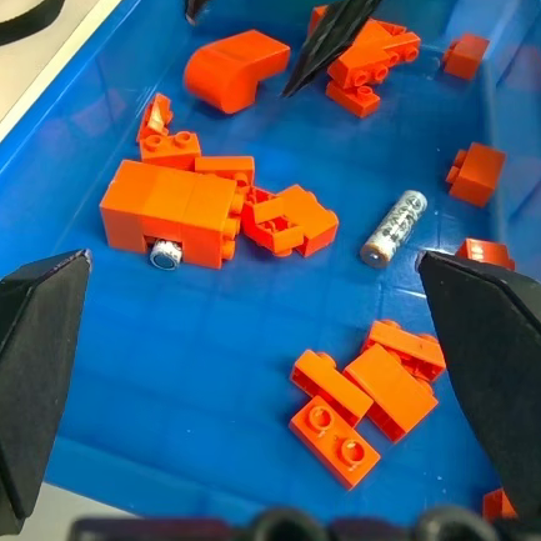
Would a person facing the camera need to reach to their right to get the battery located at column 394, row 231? No.
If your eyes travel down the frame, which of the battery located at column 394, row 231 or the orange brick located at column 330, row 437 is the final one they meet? The orange brick.
